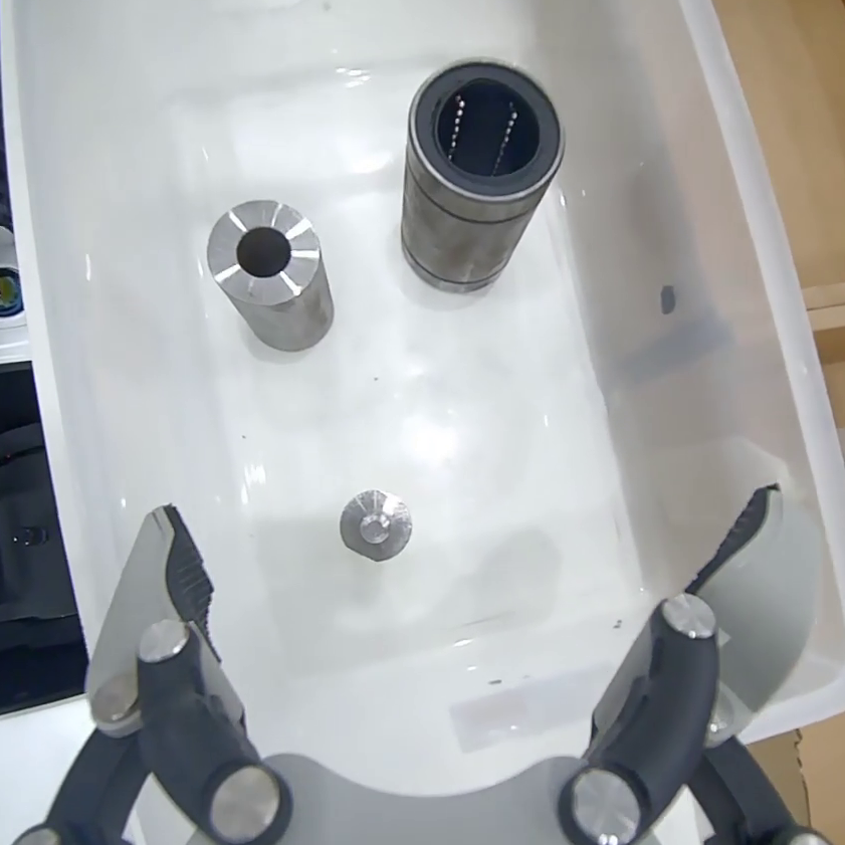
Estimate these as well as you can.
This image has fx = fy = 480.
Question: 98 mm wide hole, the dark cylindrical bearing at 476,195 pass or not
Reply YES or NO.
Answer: YES

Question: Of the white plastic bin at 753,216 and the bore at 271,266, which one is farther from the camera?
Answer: bore

